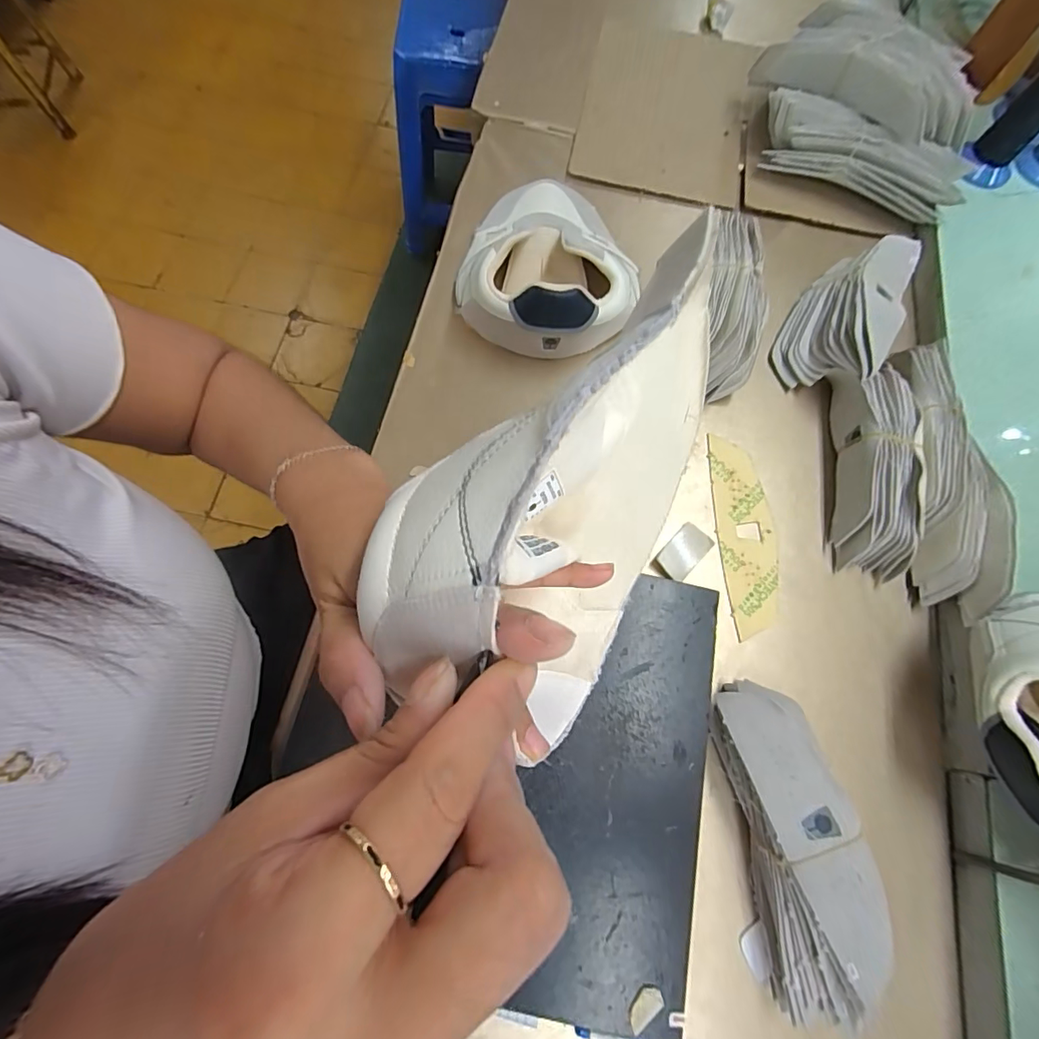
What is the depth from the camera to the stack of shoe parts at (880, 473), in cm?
44.2
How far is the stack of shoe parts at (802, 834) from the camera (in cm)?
34.6
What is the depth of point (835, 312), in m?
0.47
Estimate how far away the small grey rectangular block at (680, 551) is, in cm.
43.8
